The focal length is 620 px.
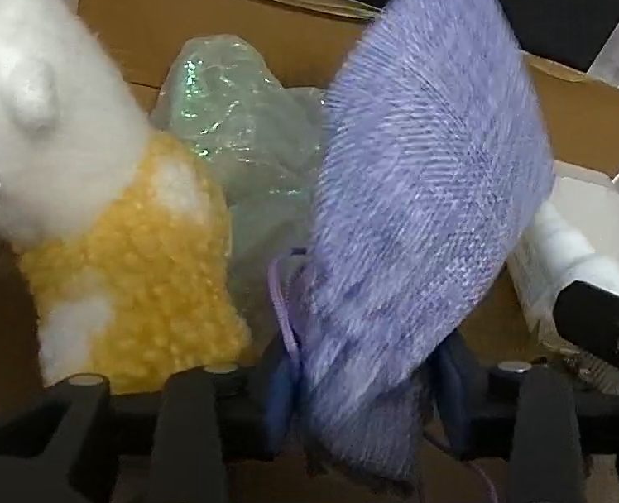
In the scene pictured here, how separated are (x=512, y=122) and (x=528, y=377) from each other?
61 mm

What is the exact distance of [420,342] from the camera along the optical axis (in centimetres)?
12.7

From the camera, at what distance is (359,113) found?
0.426 ft

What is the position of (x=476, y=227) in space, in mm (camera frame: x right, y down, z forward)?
(36, -5, 130)

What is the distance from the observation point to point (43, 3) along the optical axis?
4.73 inches

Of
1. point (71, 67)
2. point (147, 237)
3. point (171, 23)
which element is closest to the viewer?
point (71, 67)

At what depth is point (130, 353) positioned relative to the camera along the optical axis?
13.2cm

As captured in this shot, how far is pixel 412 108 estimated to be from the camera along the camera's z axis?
0.127 m

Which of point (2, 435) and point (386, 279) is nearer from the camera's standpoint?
point (2, 435)

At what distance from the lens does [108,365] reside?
0.129 metres

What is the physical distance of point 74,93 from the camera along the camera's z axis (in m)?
0.128

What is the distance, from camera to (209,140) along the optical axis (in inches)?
8.33

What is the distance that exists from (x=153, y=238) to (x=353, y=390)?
6.0 cm

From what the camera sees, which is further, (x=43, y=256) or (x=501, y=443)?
(x=43, y=256)

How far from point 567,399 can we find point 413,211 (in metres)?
0.052

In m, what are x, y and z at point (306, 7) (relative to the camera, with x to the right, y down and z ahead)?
(-0.003, -0.107, 0.257)

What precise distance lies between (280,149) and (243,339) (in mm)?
85

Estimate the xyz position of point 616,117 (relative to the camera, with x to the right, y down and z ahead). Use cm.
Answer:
(16.9, -7.3, 30.7)

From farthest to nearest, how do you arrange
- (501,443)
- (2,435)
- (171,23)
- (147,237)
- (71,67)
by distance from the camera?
(171,23)
(147,237)
(71,67)
(501,443)
(2,435)

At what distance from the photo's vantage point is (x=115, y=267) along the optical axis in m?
0.139

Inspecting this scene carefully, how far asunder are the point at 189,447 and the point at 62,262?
0.075 meters

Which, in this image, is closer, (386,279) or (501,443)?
(501,443)

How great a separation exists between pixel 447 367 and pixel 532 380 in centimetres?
2.5
